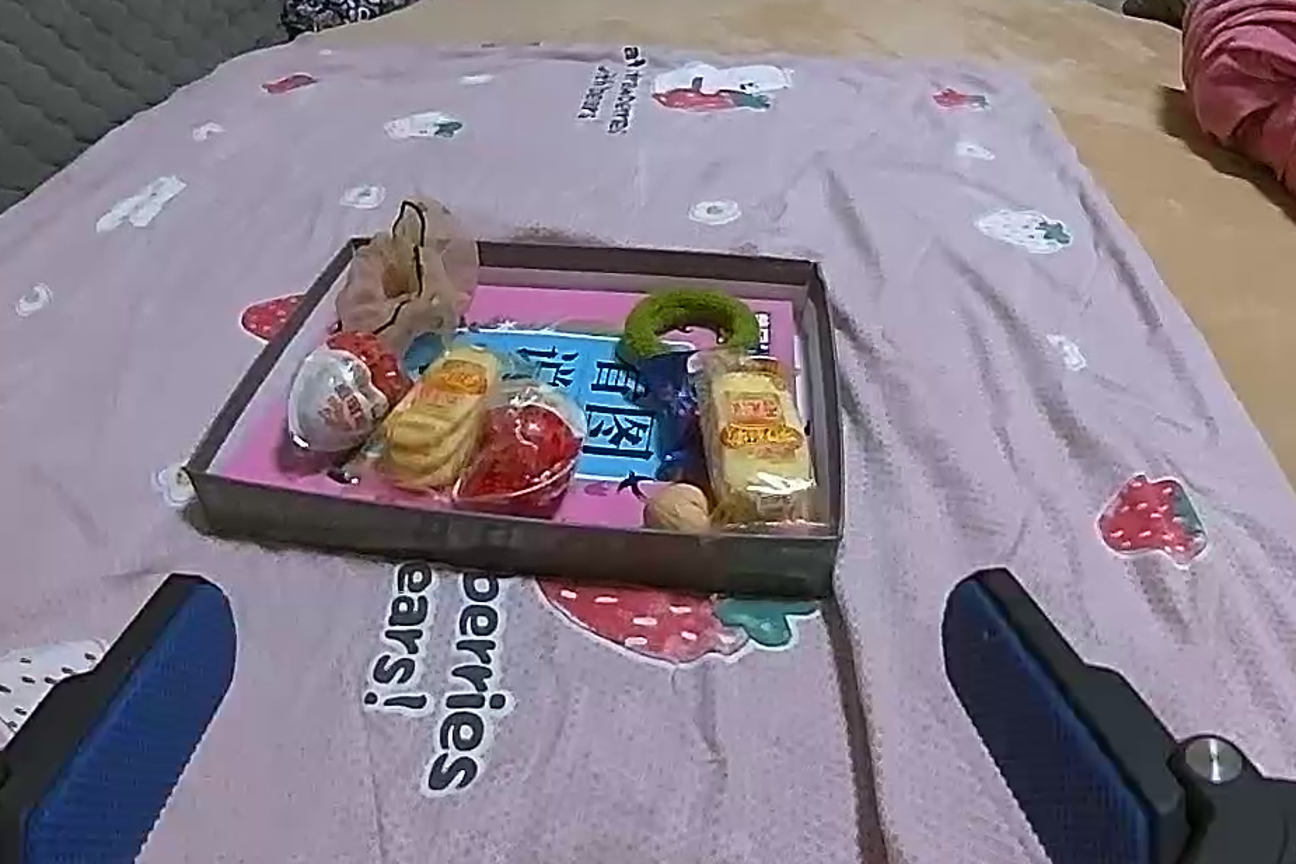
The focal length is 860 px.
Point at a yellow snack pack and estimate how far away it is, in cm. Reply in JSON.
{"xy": [754, 436], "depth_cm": 36.0}
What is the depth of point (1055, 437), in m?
0.405
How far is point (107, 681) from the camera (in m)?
0.079
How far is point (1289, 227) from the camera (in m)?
0.615
